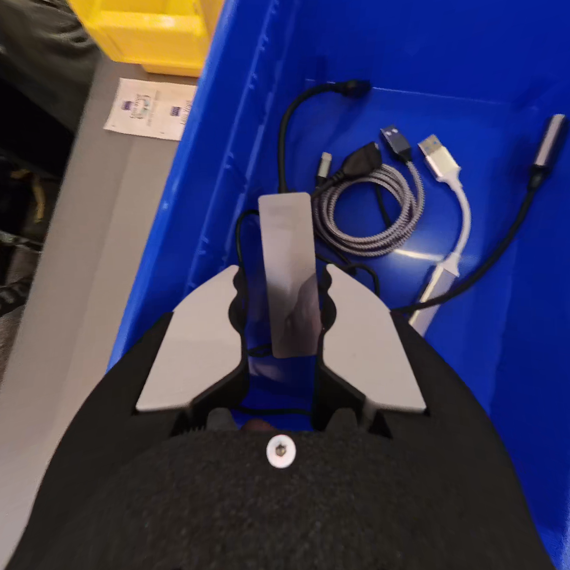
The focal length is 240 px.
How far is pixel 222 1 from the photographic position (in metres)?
0.18

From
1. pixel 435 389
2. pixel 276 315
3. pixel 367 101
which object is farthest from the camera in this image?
pixel 367 101

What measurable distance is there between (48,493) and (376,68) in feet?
0.92

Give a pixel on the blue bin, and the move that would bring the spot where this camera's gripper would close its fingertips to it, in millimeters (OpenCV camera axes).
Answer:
[222,154], offset (-30, -56, -23)

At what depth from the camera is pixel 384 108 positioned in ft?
0.65

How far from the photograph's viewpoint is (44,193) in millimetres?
1090

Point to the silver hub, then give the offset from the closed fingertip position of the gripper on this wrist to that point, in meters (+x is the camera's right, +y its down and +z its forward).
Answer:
[287,271], offset (0.003, 0.001, 0.003)

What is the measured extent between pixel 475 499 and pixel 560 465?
0.13m

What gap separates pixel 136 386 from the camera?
6.5 centimetres

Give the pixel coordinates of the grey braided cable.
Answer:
[366,216]

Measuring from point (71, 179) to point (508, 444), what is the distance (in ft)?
1.29

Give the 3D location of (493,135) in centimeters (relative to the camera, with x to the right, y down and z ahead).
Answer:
(16.2, -11.6, 18.5)

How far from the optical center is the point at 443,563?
1.44 inches

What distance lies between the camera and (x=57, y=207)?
22.1 centimetres

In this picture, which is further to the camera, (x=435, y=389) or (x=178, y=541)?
(x=435, y=389)

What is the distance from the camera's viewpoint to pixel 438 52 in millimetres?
168

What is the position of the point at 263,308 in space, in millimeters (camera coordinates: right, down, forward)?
(-17, 18, 185)

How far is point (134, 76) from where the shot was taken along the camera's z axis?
230mm

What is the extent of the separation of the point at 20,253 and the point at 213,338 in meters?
1.58

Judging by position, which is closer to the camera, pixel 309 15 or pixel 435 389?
pixel 435 389
